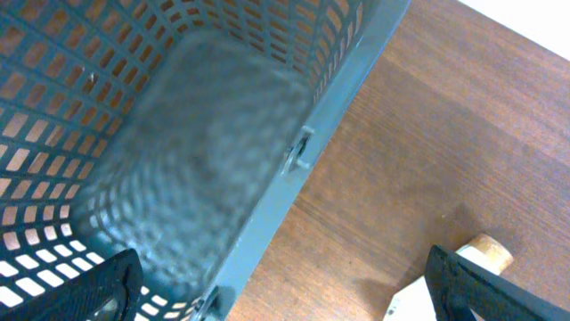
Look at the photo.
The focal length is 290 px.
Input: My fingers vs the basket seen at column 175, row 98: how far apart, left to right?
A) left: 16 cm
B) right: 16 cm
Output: A)
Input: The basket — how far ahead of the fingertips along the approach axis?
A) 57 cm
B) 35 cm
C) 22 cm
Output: B)
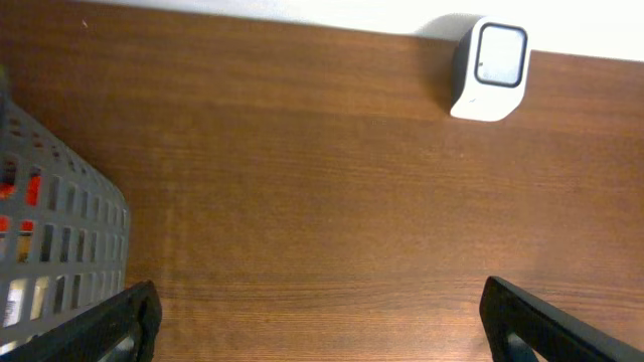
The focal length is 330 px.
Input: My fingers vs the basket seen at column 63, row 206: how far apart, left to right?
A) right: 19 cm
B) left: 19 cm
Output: B)
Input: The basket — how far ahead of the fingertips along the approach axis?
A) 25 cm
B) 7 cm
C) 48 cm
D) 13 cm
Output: D)
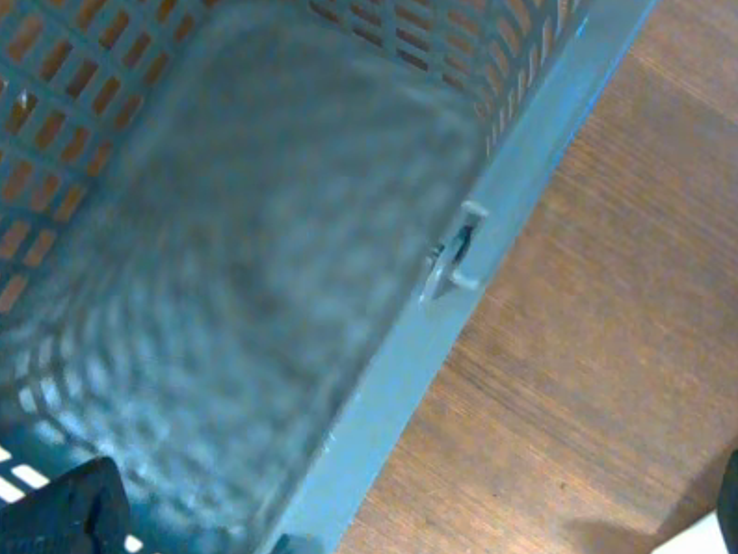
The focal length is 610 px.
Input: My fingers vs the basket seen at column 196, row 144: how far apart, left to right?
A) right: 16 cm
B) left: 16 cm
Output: B)
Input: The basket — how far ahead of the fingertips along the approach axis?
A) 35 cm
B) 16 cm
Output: A)
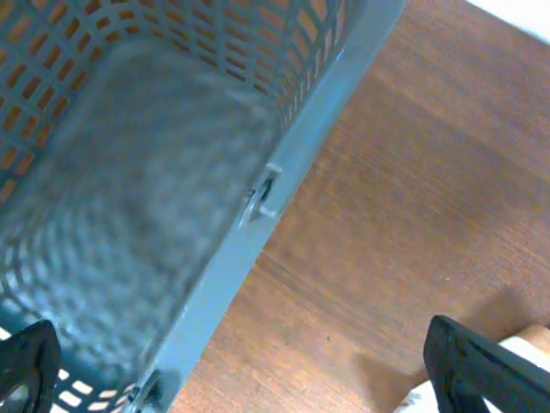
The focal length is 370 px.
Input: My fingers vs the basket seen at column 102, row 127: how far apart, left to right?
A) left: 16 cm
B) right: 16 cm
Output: A)
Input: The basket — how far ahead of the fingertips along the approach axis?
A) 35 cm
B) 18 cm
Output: A)
